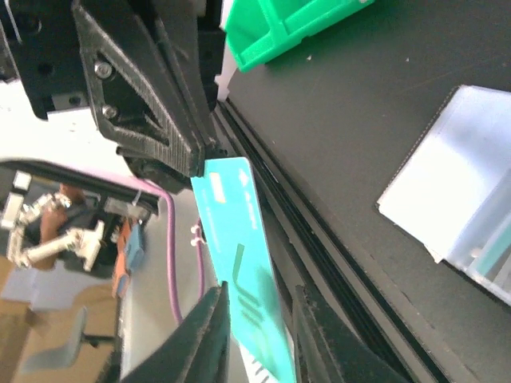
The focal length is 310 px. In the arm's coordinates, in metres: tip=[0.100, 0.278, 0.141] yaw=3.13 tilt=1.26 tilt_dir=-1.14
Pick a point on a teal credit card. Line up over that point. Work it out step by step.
Teal credit card: pixel (226, 195)
Where the gripper would land: (470, 340)
Error right in the picture ≈ 0.001 m
Error up in the picture ≈ 0.032 m
Picture right, in the arm's axes = (cos(yaw), sin(yaw)) = (cos(3.13), sin(3.13)) = (-1.000, 0.012)
Picture up, in the arm's axes = (-sin(yaw), cos(yaw)) = (-0.012, -1.000)
Move = error right × picture right + error up × picture up = 0.001 × (-1.000, 0.012) + 0.032 × (-0.012, -1.000) = (-0.001, -0.032) m
New position = tip + move = (0.100, 0.278) + (-0.001, -0.032) = (0.099, 0.246) m
Length of the move = √((-0.001)² + (-0.032)²) = 0.032 m
Lined up before moving (within 0.02 m)? 0.032 ≥ 0.02, so no
